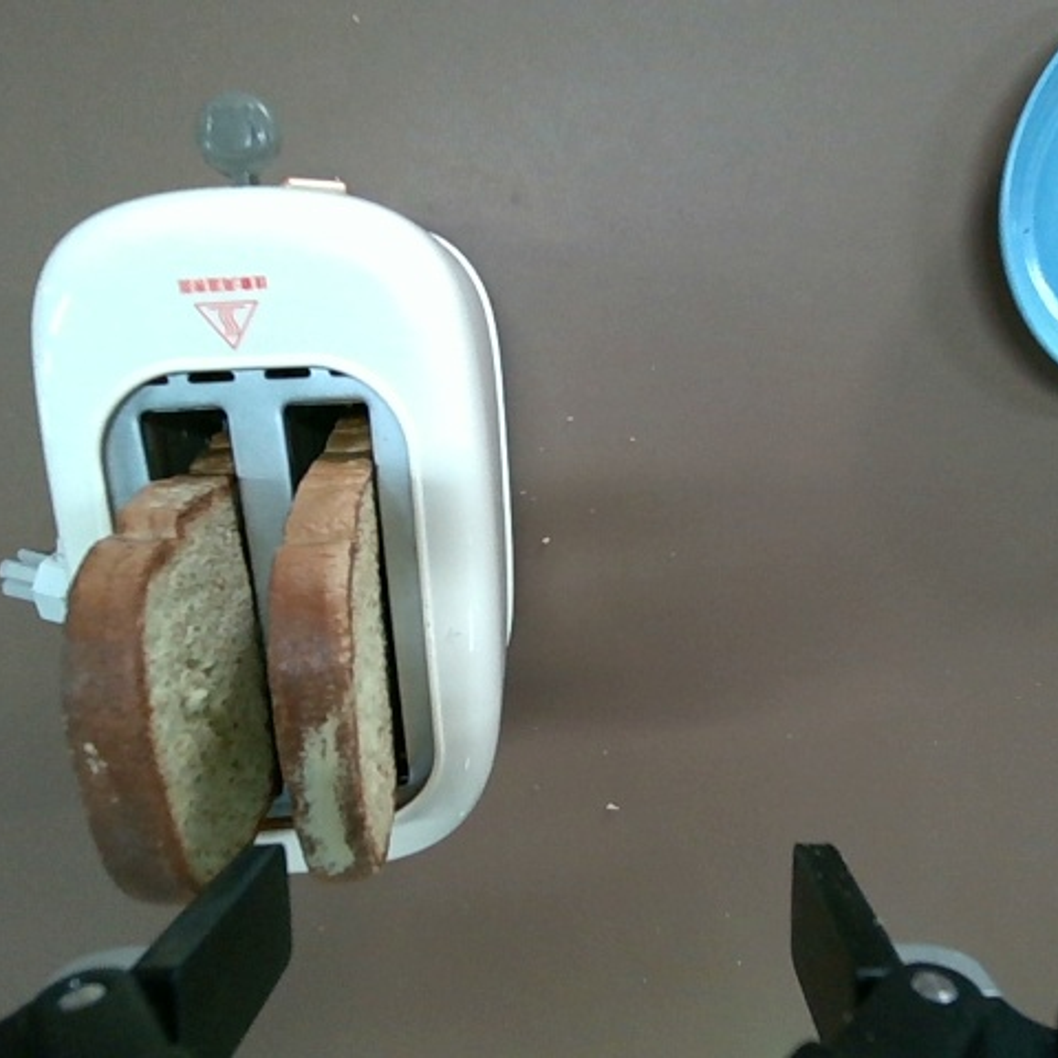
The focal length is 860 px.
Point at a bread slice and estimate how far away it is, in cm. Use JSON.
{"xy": [329, 673], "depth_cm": 19.4}
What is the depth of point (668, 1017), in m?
0.517
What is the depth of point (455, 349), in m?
0.257
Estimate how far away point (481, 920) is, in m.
0.487
